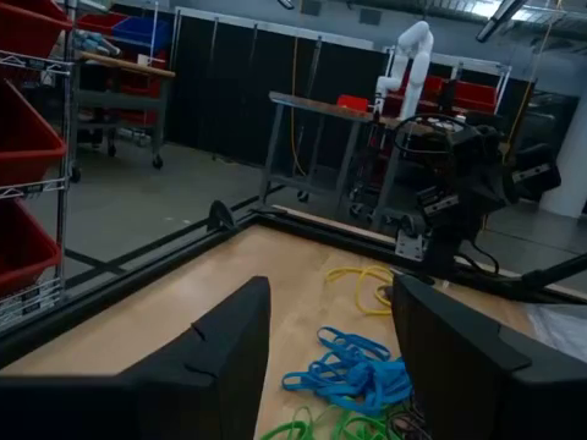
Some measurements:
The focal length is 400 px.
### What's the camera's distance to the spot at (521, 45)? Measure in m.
Approx. 4.45 metres.

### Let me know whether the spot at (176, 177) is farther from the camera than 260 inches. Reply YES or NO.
NO.

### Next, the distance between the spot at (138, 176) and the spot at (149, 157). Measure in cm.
Approx. 89 centimetres.

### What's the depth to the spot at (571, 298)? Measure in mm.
Approx. 708 millimetres.

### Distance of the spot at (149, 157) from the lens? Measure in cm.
Approx. 443 centimetres.

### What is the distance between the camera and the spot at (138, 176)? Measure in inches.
Approx. 142 inches.

